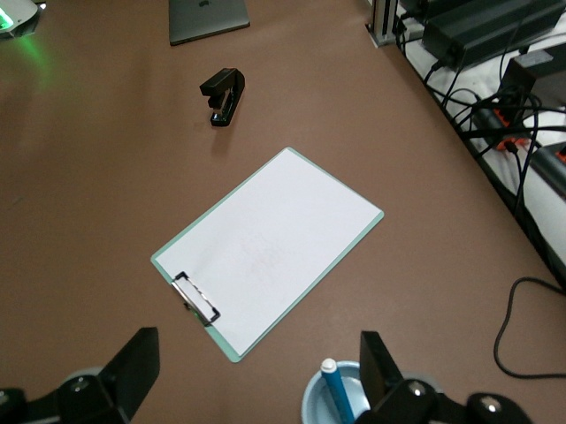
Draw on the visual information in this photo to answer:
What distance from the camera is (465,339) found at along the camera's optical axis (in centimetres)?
42.0

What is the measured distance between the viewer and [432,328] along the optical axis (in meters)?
0.433

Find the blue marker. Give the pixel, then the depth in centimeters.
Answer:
[336,394], 32.8 centimeters

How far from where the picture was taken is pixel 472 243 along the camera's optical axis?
0.486 m

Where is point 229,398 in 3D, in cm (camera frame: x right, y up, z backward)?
(-6.9, -22.9, -42.0)

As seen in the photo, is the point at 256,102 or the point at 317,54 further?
the point at 317,54

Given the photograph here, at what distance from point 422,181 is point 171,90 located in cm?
57.4

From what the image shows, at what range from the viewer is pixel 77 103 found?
0.793 metres

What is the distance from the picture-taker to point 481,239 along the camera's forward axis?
487 mm

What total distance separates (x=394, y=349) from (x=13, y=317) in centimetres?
55.9

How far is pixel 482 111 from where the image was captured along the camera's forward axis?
1.938 feet

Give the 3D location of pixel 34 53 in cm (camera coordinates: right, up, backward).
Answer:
(-69.8, 44.7, -94.6)

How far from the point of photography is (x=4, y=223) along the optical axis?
0.622 meters

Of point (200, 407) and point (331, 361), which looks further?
point (200, 407)

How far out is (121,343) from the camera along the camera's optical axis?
47.5cm

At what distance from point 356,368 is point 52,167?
2.256 feet

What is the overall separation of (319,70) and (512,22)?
382 millimetres

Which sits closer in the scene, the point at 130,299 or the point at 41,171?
the point at 130,299
